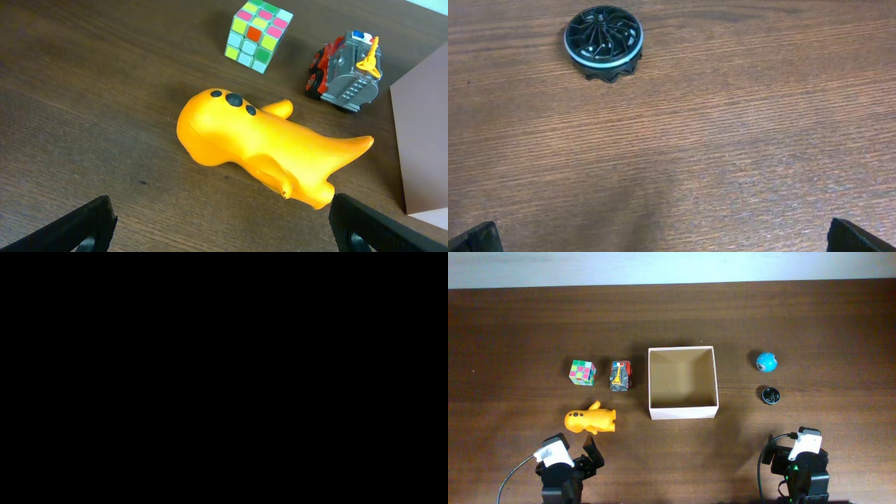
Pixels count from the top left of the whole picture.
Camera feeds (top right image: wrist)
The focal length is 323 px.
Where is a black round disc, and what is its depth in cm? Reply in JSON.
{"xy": [603, 42], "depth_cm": 20.9}
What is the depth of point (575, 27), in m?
0.22
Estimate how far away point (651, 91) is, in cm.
22.2
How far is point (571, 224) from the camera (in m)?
0.18
